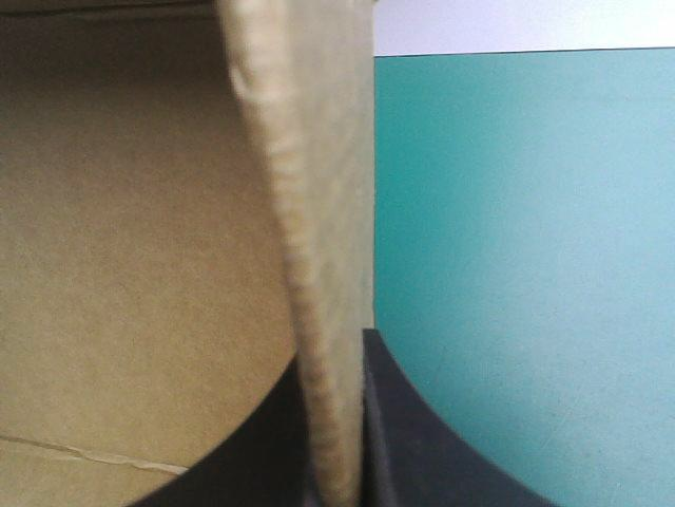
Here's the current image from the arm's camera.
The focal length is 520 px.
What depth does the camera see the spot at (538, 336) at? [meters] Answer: 0.368m
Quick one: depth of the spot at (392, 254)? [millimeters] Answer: 445mm
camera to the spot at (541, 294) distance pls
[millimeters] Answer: 381mm
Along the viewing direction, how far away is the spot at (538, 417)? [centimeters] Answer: 34.4cm
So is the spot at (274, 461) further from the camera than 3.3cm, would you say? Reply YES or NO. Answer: YES
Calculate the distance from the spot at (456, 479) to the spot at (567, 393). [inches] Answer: 12.6in
